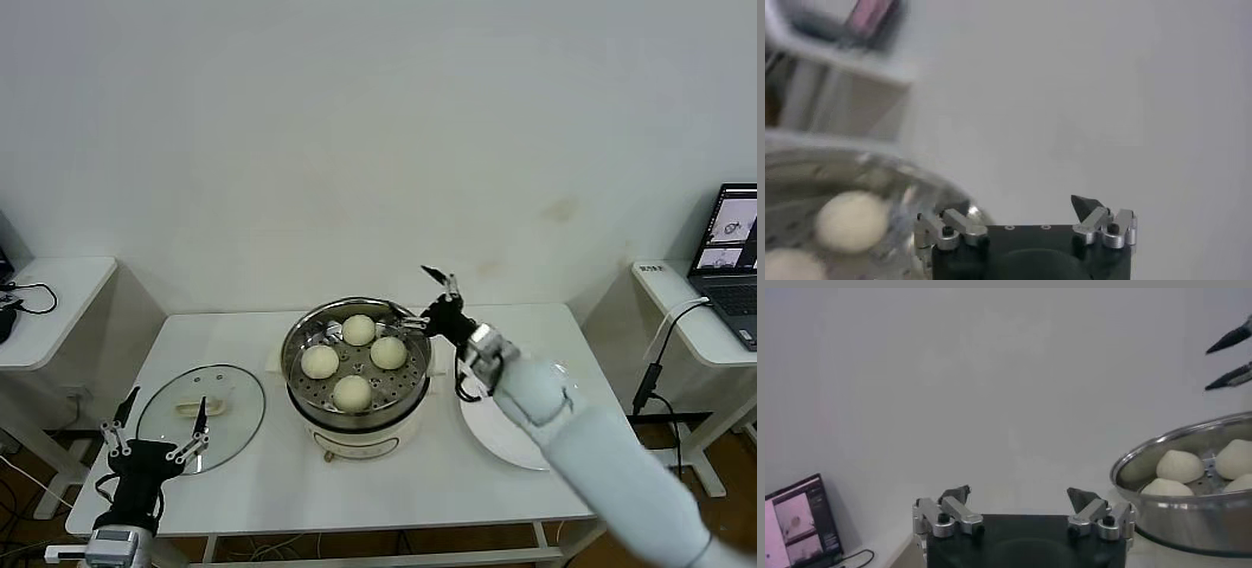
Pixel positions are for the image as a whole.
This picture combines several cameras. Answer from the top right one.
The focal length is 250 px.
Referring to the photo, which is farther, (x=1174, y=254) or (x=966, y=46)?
(x=966, y=46)

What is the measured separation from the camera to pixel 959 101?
2.383ft

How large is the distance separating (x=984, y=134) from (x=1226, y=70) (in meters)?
0.49

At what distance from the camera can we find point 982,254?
0.14 metres

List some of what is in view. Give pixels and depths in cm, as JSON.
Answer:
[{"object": "baozi", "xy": [850, 220], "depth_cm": 28.7}]

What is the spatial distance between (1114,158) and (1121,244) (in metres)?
0.34

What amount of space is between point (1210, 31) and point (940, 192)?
1.666 feet

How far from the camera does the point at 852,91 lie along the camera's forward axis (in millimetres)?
1100

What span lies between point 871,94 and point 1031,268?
108.0 cm

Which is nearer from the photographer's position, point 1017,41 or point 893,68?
point 1017,41

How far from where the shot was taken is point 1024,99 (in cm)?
60.2

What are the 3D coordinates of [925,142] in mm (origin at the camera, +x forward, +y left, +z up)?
(787, 268, 6)

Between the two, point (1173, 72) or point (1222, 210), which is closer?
point (1222, 210)

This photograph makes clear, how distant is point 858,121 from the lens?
1.04m

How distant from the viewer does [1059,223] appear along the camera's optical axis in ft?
1.68

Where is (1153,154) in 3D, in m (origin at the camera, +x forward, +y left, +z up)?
(0.433, -0.248, -0.016)

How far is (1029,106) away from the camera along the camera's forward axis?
0.59m

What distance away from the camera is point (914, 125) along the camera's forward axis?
0.83 m
